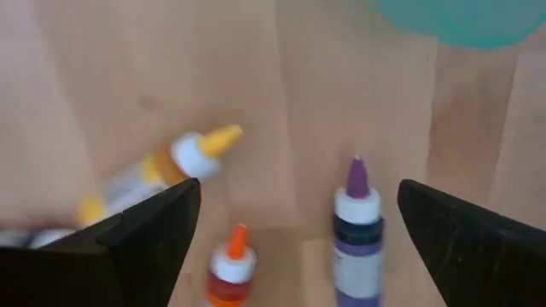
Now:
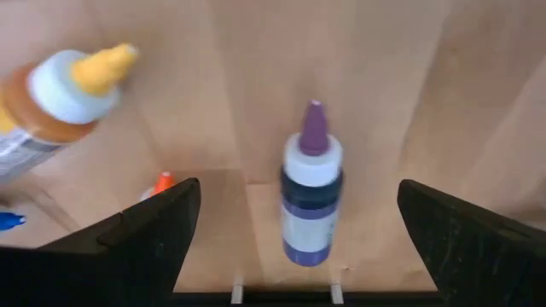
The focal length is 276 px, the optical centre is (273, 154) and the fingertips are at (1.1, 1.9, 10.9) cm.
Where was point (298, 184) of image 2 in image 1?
[348, 223]
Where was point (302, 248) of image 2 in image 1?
[354, 293]
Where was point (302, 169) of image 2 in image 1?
[351, 208]
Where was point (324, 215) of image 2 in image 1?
[372, 253]
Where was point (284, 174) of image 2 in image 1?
[336, 216]
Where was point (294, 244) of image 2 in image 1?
[347, 289]
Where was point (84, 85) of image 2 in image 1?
[207, 151]
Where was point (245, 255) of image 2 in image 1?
out of view
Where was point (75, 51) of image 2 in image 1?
[199, 133]
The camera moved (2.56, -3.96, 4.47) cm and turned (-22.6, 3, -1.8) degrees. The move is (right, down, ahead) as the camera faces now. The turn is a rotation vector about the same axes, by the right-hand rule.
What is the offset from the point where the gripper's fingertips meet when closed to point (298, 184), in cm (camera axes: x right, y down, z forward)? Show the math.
Same point in image 1: (348, 223)
Lens distortion: small
Corrected for the turn = (348, 223) rotated by (22.6, -3, 1.8) degrees = (331, 114)
Shift in y = 114 - 184 = -70 px
Pixels from centre = 114 - 154 = -40 px
Depth = (focal length × move down - pixels from centre × move ahead) / shift = (276 × (-3.96) - (-40) × 4.47) / (-70) = (-1092.96 - (-178.8)) / (-70) = -914.16 / (-70) = 13.1 cm
Right of the camera = (x - centre x) × depth / focal length = (298 - 273) × 13.1 / 276 = 1.2 cm
Down from the camera = (y - centre y) × depth / focal length = (184 - 154) × 13.1 / 276 = 1.4 cm
From the fingertips = (right, down, depth) - fingertips = (1.2, 1.4, 13.1) - (1.1, 1.9, 10.9) = (0.1, -0.5, 2.2) cm
Between the fingers? no
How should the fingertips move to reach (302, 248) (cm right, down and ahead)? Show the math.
Same point in image 1: (354, 293)
Lens distortion: small
Corrected for the turn = (354, 293) rotated by (22.6, -3, 1.8) degrees = (328, 175)
Shift in y = 175 - 248 = -73 px
Pixels from centre = 175 - 154 = 21 px
Depth = (focal length × move down - pixels from centre × move ahead) / shift = (276 × (-3.96) - 21 × 4.47) / (-73) = (-1092.96 - 93.87) / (-73) = -1186.83 / (-73) = 16.3 cm
Right of the camera = (x - centre x) × depth / focal length = (302 - 273) × 16.3 / 276 = 1.7 cm
Down from the camera = (y - centre y) × depth / focal length = (248 - 154) × 16.3 / 276 = 5.6 cm
From the fingertips = (right, down, depth) - fingertips = (1.7, 5.6, 16.3) - (1.1, 1.9, 10.9) = (0.6, 3.7, 5.4) cm
Between the fingers? no
